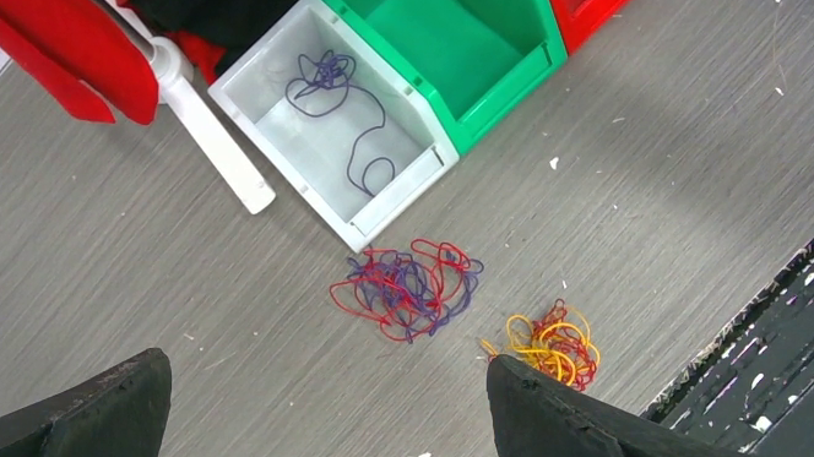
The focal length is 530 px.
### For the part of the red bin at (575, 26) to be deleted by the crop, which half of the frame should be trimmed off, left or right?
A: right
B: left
A

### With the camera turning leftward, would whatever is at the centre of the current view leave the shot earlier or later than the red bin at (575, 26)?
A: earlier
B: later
B

